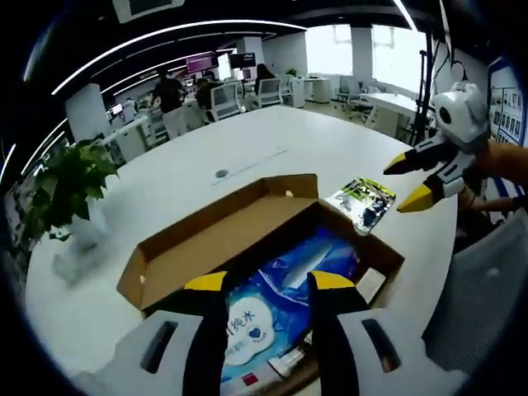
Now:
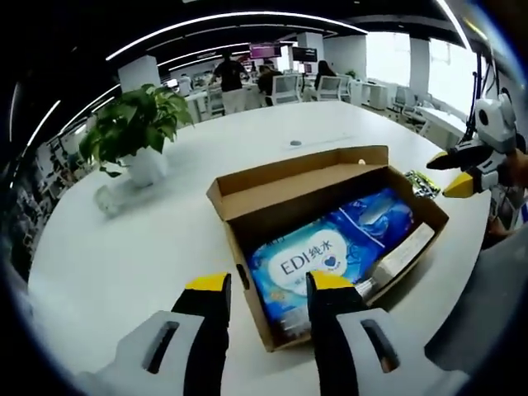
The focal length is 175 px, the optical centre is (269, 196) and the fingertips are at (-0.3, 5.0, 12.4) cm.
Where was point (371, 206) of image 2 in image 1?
[299, 259]
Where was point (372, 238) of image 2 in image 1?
[300, 302]
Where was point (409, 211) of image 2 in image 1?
[352, 252]
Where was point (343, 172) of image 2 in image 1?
[265, 219]
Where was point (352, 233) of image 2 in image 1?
[276, 298]
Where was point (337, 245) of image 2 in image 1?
[261, 314]
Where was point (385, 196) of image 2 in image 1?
[320, 238]
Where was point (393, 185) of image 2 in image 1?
[329, 221]
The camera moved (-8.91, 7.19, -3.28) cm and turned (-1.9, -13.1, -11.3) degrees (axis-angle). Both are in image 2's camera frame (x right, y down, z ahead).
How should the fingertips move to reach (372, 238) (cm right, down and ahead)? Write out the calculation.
In image 1: (300, 302)
Lens distortion: too large to triangulate
Estimated depth ≈ 20.5 cm
Right of the camera ≈ 14.1 cm
Down from the camera ≈ 5.7 cm
From the fingertips = (right, down, depth) − fingertips = (14.1, 5.7, 20.5) − (-0.3, 5.0, 12.4) = (14.4, 0.7, 8.1) cm
Is that point where the fingertips would close? no
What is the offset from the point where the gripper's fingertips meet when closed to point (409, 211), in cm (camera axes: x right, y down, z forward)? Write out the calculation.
In image 1: (352, 252)
Lens distortion: too large to triangulate
Estimated depth ≈ 22.4 cm
Right of the camera ≈ 23.6 cm
Down from the camera ≈ 2.6 cm
From the fingertips = (right, down, depth) − fingertips = (23.6, 2.6, 22.4) − (-0.3, 5.0, 12.4) = (23.9, -2.4, 10.0) cm
Is that point where the fingertips would close? no
